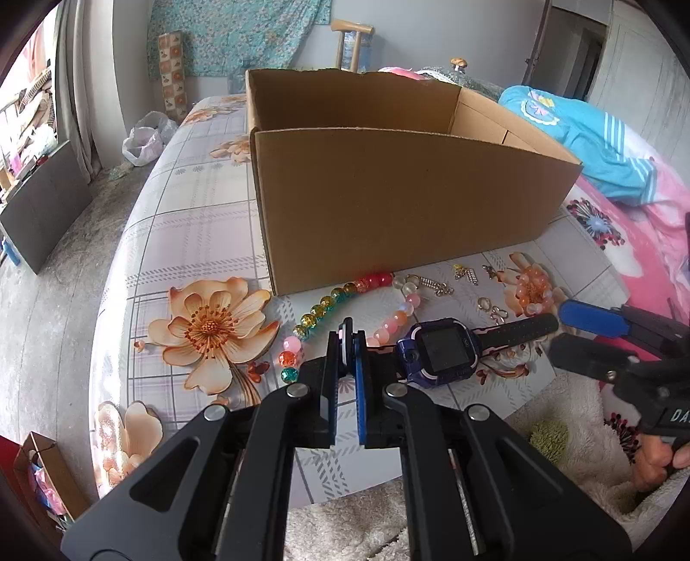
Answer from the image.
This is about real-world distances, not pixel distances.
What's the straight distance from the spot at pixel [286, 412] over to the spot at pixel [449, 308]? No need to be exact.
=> Somewhere around 15 centimeters.
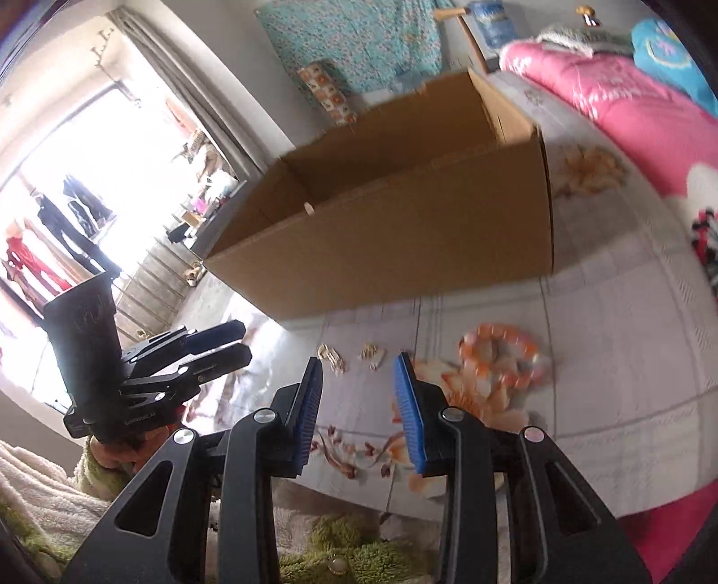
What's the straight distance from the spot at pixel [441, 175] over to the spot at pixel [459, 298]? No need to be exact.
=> Somewhere around 11 centimeters.
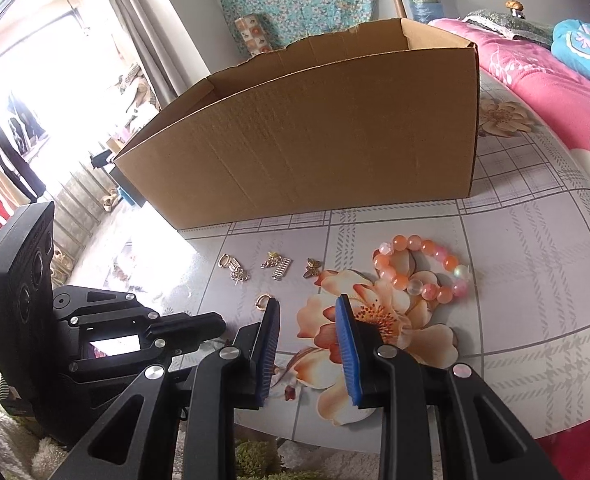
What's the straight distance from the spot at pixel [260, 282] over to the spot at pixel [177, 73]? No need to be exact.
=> Somewhere around 195 centimeters.
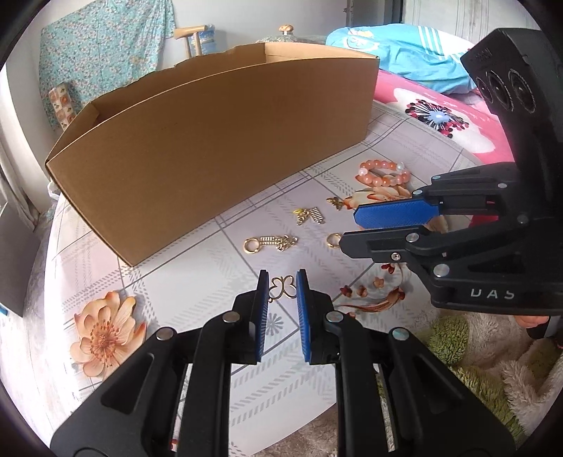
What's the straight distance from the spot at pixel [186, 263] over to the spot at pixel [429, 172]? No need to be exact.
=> Somewhere around 27 centimeters.
